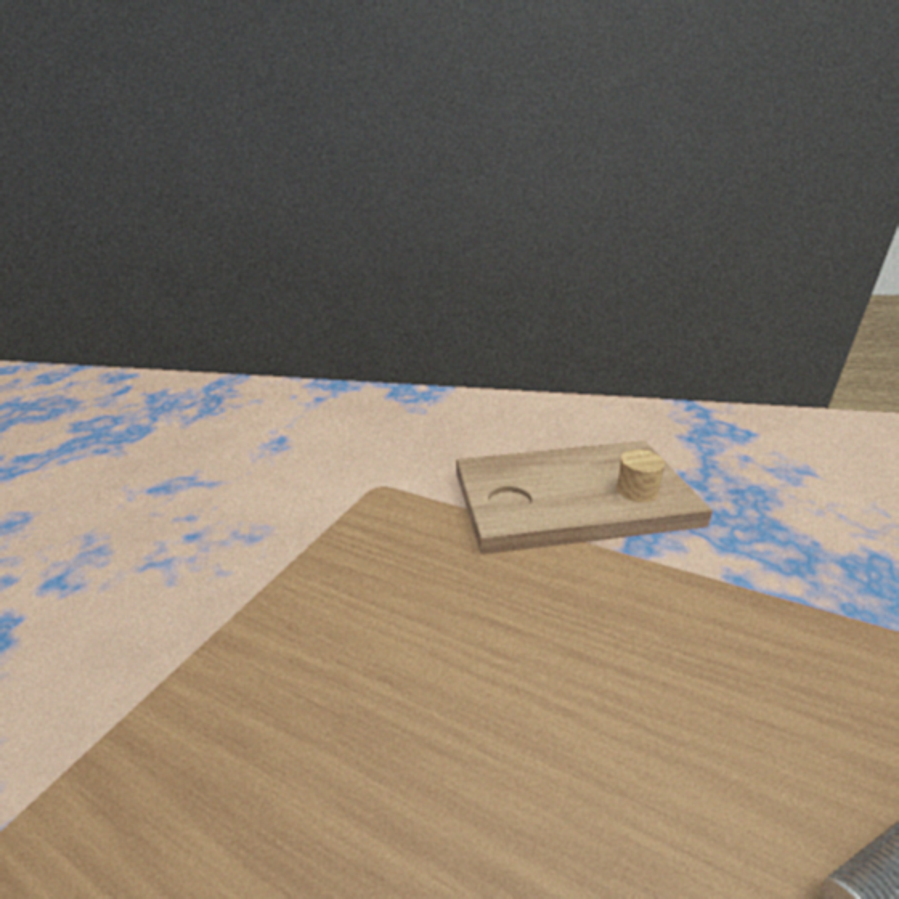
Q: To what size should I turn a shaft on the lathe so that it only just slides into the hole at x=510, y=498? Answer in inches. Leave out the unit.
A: 0.8
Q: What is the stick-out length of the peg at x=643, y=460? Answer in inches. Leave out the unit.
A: 0.7
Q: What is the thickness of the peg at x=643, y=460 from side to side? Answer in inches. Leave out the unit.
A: 0.8
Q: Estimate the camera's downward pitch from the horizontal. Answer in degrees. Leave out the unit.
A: 31
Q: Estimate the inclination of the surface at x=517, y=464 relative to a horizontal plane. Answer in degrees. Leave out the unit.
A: 0
